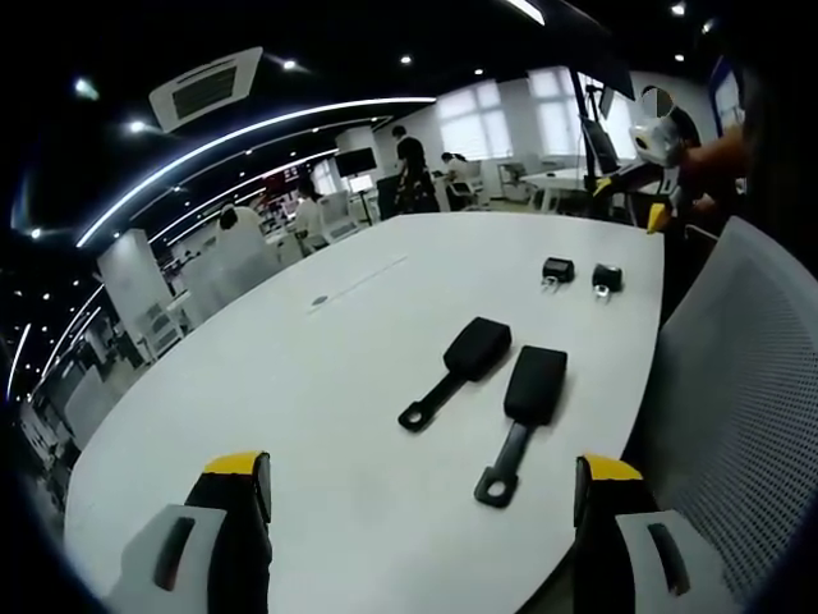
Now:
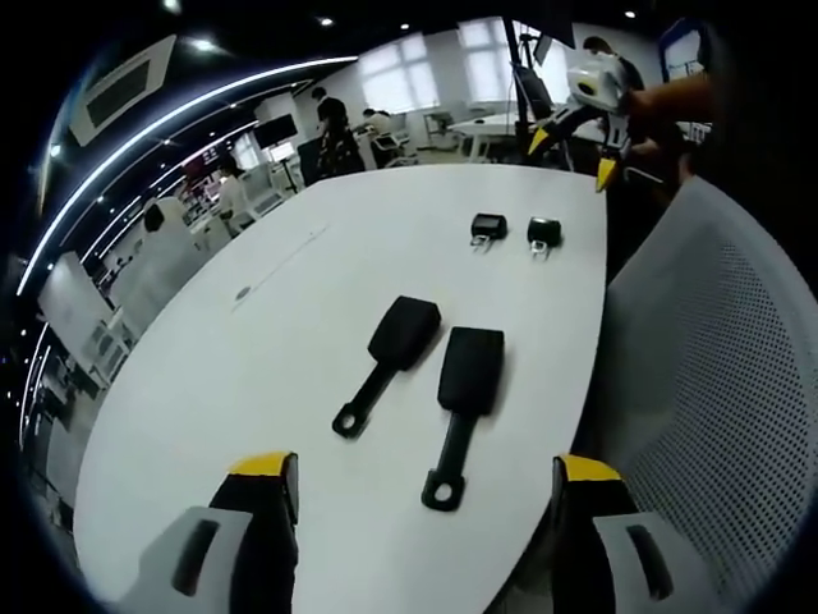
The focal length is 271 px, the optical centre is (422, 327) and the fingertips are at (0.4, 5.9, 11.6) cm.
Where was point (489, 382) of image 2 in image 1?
[550, 396]
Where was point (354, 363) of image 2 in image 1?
[423, 372]
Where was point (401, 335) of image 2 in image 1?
[475, 350]
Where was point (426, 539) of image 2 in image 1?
[475, 530]
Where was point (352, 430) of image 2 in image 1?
[417, 425]
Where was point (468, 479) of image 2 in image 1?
[521, 479]
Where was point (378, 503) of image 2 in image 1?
[433, 492]
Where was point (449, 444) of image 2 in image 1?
[507, 447]
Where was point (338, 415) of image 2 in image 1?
[405, 410]
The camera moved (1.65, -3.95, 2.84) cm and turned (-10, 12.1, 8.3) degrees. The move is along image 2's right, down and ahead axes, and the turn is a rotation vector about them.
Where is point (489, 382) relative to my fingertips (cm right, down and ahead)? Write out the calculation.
Same point in image 1: (550, 396)
Lens distortion: small
Corrected for the turn = (550, 396) rotated by (10, -12.1, -8.3) degrees = (488, 331)
Shift in y = 331 - 382 = -51 px
Pixels from centre = 331 - 327 = 4 px
Depth = (focal length * move down - pixels from centre * move ahead) / shift = (271 * (-3.95) - 4 * 2.84) / (-51) = (-1070.45 - 11.36) / (-51) = -1081.81 / (-51) = 21.2 cm
Right of the camera ≈ 5.4 cm
Down from the camera ≈ 4.5 cm
Offset = (right, down, depth) - fingertips = (5.4, 4.5, 21.2) - (0.4, 5.9, 11.6) = (5.0, -1.4, 9.6) cm
Between the fingers? no
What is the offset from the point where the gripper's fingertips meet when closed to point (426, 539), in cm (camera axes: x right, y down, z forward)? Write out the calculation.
Same point in image 1: (475, 530)
Lens distortion: too large to triangulate
Depth ≈ 15.7 cm
Right of the camera ≈ 0.3 cm
Down from the camera ≈ 15.8 cm
Offset = (right, down, depth) - fingertips = (0.3, 15.8, 15.7) - (0.4, 5.9, 11.6) = (-0.1, 9.9, 4.1) cm
Between the fingers? no
